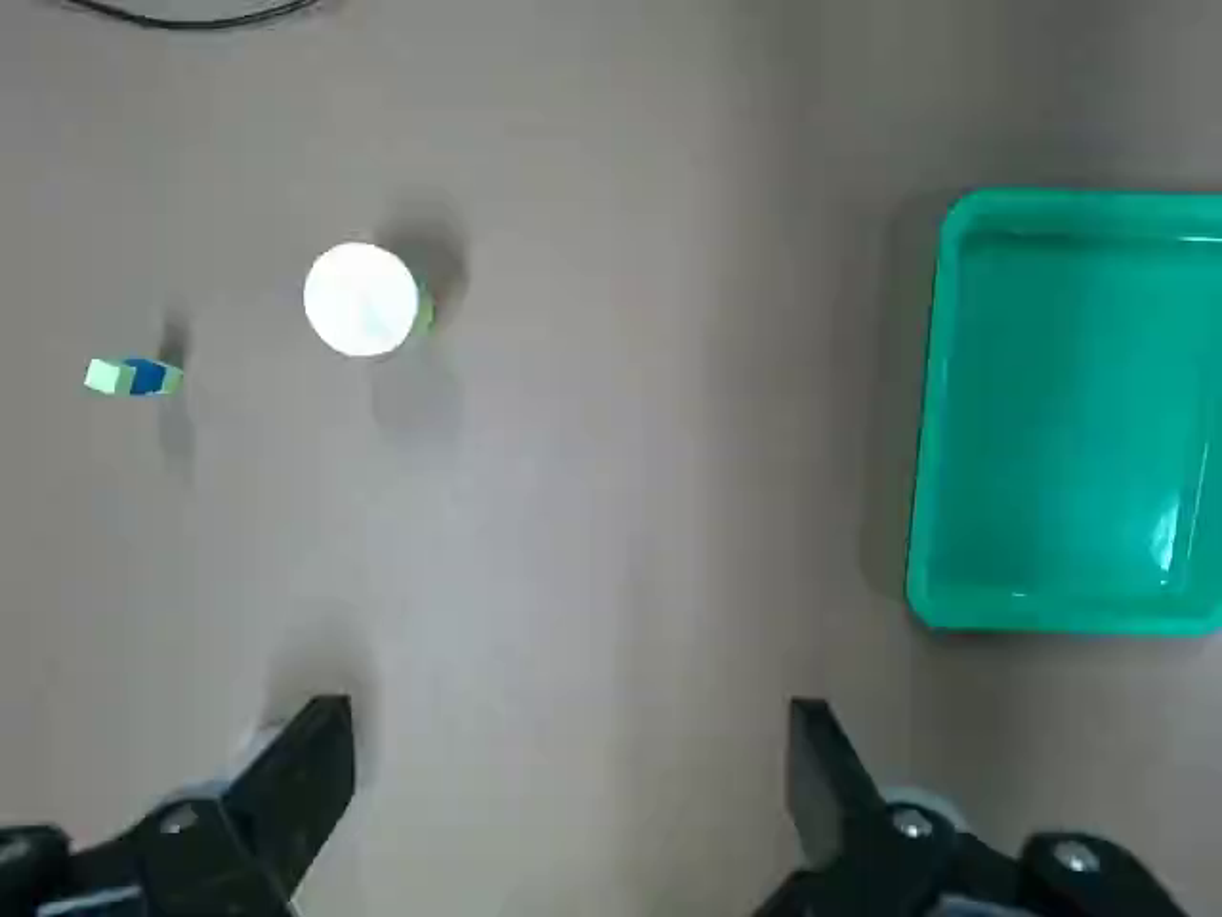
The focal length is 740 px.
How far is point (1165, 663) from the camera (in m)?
0.611
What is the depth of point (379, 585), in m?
0.616
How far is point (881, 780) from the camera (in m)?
0.631
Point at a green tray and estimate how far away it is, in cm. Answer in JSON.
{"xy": [1066, 505], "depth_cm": 59.0}
